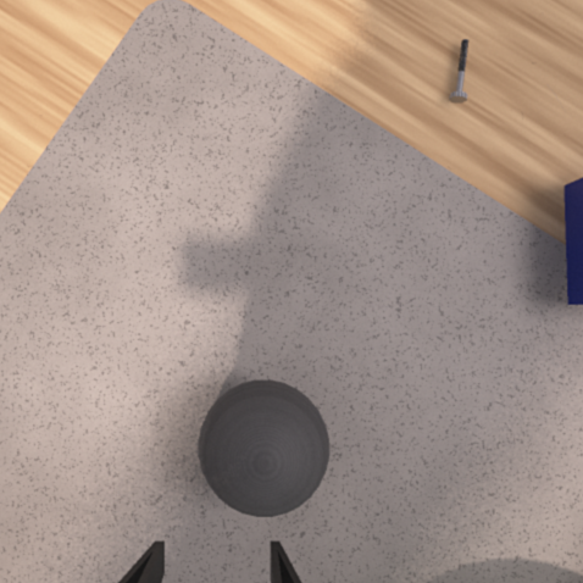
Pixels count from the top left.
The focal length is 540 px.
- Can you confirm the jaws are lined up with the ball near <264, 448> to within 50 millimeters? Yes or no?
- Yes
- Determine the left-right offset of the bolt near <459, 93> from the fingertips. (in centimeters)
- Estimate: 9.4 centimeters to the right.
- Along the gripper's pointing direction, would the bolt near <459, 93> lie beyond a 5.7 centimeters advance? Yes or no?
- Yes
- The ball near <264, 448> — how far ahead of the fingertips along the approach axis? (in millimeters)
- Still 29 millimeters.
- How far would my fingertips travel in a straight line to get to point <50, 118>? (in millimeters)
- 183 millimeters in a straight line.
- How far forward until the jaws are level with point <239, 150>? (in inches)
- 3.1 inches from the fingertips.
